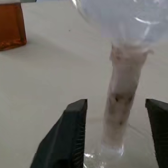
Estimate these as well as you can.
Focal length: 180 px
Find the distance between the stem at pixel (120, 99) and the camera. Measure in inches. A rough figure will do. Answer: The camera is 4 inches from the stem at pixel (120, 99).
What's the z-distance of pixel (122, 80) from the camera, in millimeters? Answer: About 86 millimeters from the camera.
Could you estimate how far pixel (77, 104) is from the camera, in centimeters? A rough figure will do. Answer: It's about 8 centimeters away.
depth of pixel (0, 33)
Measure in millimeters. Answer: 296 millimeters or so.
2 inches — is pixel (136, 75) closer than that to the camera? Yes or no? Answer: no
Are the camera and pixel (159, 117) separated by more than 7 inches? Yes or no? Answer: no
